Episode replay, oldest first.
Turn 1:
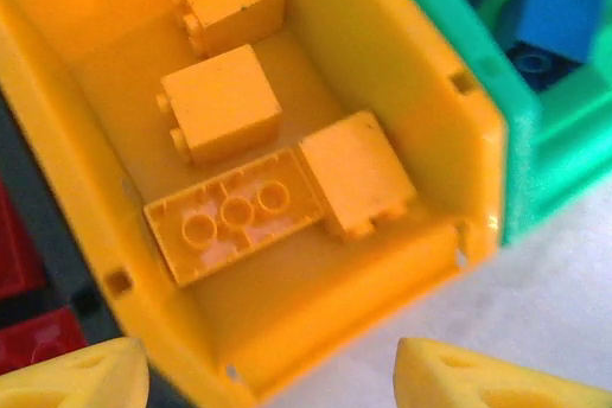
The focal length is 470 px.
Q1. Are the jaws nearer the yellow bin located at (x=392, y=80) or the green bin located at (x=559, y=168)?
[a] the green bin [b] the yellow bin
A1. b

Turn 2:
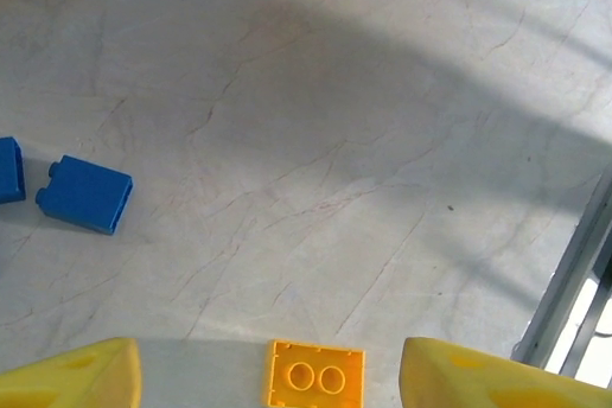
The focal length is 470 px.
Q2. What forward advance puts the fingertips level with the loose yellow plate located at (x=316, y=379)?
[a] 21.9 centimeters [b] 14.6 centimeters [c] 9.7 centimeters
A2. c

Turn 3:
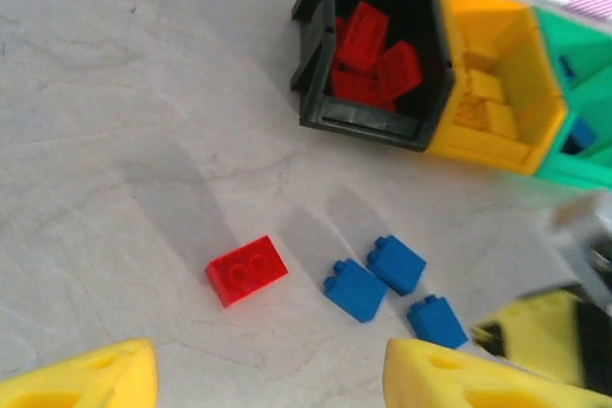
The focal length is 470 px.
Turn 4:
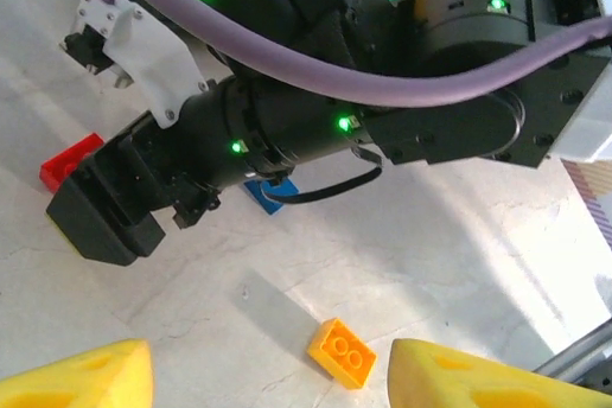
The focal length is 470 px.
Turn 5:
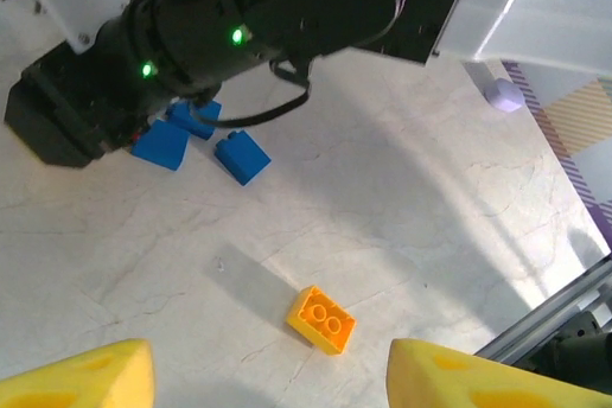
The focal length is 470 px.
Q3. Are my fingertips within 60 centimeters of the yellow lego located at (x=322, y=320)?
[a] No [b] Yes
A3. b

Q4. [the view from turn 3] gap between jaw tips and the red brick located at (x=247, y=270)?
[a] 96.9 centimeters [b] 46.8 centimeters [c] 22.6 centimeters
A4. c

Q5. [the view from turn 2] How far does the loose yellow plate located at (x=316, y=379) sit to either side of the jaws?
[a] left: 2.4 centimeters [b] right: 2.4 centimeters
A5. b

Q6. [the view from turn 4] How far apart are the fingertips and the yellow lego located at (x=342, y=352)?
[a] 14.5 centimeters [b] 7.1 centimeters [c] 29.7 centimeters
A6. c

